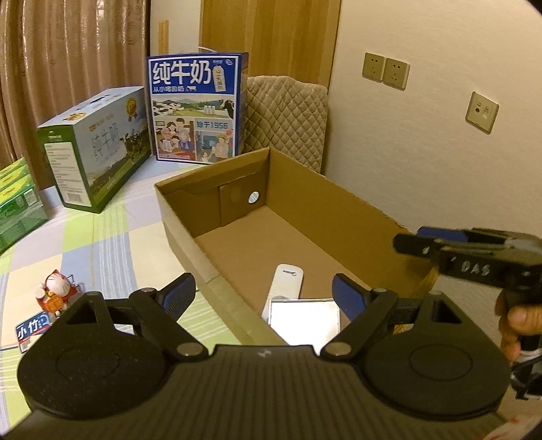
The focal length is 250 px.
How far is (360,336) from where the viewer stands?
65mm

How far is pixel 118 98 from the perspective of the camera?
0.447m

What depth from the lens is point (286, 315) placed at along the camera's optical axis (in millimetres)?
308

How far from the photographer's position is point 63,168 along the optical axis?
384 mm

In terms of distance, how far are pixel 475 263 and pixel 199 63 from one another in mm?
571

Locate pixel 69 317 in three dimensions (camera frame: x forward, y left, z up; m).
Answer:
(0.063, 0.068, -0.035)

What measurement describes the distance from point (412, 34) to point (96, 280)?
973 millimetres

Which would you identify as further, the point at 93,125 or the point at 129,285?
the point at 93,125

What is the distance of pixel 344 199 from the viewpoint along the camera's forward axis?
13.84 inches

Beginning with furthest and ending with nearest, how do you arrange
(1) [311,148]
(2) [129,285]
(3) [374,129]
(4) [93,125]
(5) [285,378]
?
(1) [311,148], (3) [374,129], (4) [93,125], (2) [129,285], (5) [285,378]

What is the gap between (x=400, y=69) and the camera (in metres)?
0.597

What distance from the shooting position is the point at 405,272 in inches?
11.96

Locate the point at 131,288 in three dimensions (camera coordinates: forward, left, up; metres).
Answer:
(0.339, 0.204, -0.112)

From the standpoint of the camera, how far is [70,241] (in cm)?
38.6

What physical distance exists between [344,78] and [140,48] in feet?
3.481

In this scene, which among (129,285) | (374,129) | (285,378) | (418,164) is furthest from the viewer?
(374,129)

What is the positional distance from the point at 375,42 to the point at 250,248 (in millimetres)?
755

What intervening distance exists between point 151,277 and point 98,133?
307 millimetres

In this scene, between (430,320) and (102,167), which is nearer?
(430,320)

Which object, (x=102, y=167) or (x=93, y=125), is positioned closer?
(x=93, y=125)

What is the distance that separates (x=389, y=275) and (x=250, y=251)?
0.225 metres

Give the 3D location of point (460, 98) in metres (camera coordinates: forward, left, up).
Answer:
(0.479, -0.532, 0.317)

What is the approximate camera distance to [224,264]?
393 mm
